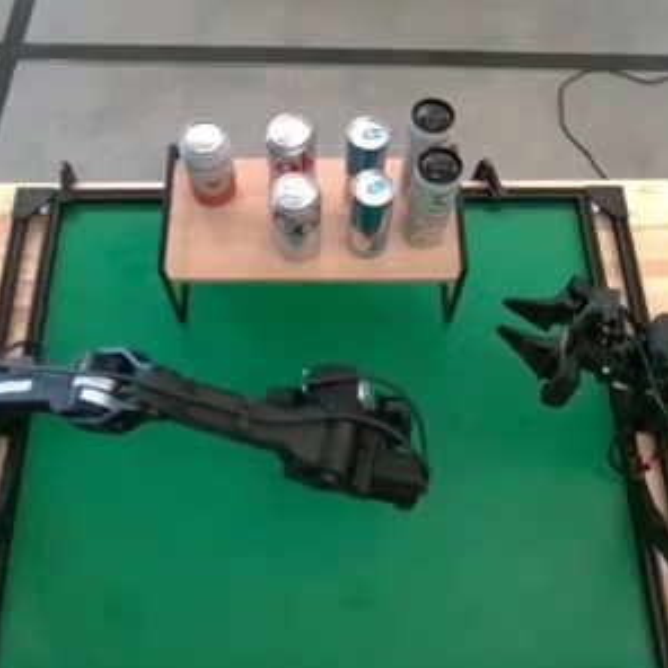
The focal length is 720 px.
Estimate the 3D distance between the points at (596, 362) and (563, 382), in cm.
7.8
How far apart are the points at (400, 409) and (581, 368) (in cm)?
21.0
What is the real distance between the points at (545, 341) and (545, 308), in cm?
6.6
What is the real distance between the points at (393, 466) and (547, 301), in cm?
31.0
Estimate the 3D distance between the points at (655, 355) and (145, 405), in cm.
55.6
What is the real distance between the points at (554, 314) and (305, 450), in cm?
39.4
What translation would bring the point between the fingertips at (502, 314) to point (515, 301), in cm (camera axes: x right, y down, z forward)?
2.0, -1.7, 1.0
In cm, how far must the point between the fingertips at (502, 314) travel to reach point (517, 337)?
4.2
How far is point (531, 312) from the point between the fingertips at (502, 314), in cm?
4.5
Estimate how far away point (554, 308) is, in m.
0.897
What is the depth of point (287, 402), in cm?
87.5
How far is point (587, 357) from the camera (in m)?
0.854
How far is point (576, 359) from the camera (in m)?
0.816
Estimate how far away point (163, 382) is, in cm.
70.7
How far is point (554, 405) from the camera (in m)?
0.832
